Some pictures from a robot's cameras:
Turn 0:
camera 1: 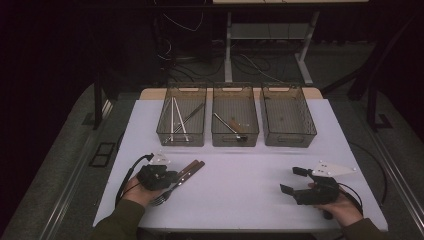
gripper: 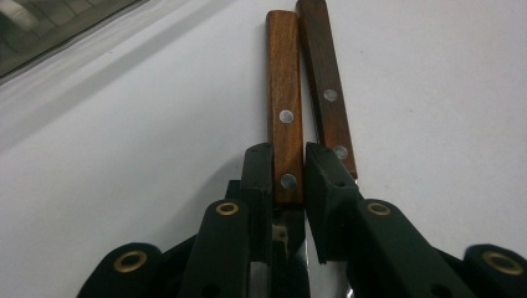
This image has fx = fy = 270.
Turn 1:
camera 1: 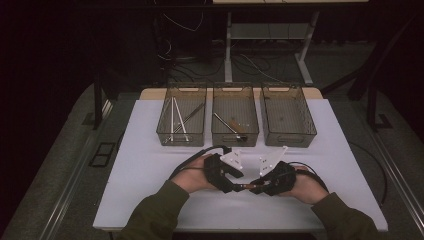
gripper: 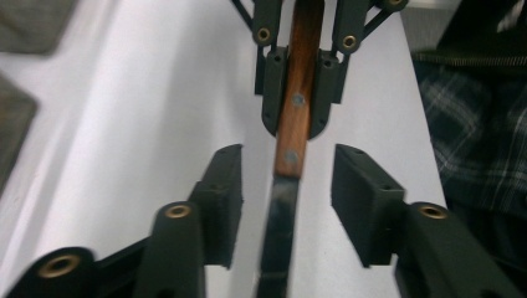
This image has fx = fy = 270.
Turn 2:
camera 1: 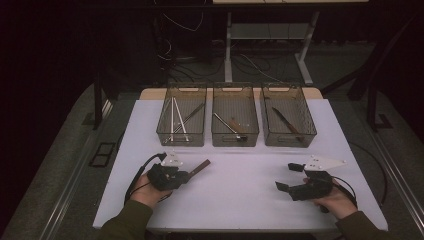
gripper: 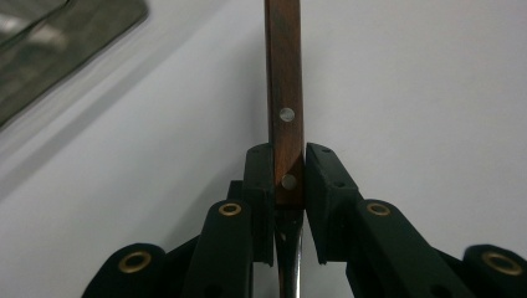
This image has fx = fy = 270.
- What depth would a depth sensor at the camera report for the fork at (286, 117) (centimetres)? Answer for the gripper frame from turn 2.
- The camera is 9.3 centimeters from the fork at (286, 117).
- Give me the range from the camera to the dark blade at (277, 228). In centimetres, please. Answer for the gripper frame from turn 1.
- Roughly 11.0 centimeters from the viewpoint.
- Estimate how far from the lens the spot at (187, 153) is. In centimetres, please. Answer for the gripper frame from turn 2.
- Somewhere near 13.3 centimeters.
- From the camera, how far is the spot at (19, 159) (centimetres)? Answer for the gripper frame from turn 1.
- 16.8 centimeters, roughly.
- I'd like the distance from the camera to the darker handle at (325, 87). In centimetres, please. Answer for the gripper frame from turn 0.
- I'd say 11.6 centimeters.
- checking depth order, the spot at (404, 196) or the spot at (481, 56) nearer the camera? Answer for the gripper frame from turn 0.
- The spot at (404, 196).
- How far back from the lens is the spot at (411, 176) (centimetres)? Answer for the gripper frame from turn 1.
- Somewhere near 17.0 centimeters.
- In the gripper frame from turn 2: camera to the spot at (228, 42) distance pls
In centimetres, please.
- Depth: 15.8 centimeters.
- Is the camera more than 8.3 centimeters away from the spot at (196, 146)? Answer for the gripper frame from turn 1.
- yes
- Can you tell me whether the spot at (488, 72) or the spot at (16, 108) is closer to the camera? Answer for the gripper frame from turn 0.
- That would be the spot at (16, 108).
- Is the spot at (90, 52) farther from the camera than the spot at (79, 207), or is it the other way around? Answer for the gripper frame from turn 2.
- The spot at (90, 52) is the more distant one.
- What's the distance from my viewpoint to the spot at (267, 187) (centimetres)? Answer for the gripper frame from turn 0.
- About 7.2 centimeters from the camera.
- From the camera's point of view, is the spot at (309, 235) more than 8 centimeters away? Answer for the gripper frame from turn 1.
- yes
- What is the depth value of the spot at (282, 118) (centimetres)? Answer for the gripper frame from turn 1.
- Maybe 12.0 centimeters.
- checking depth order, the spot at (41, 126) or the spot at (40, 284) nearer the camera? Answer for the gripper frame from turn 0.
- It's the spot at (40, 284).
